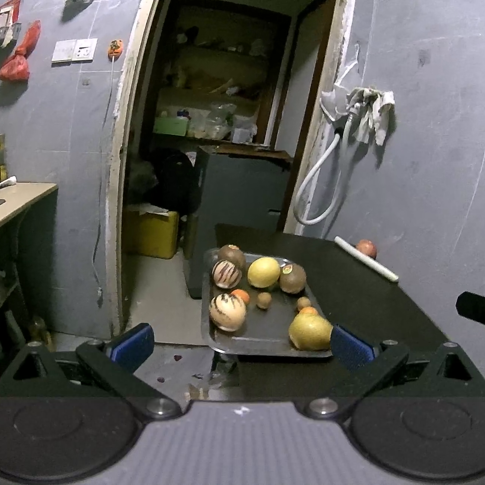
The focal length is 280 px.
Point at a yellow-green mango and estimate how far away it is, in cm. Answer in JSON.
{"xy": [310, 331], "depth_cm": 37.3}
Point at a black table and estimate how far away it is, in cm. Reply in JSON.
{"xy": [371, 295], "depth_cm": 59.5}
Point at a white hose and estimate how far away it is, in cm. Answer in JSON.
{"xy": [297, 197], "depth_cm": 92.2}
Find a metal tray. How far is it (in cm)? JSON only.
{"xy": [270, 341], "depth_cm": 40.2}
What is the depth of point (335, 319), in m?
0.489
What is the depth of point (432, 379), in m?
0.060
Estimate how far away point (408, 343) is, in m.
0.449
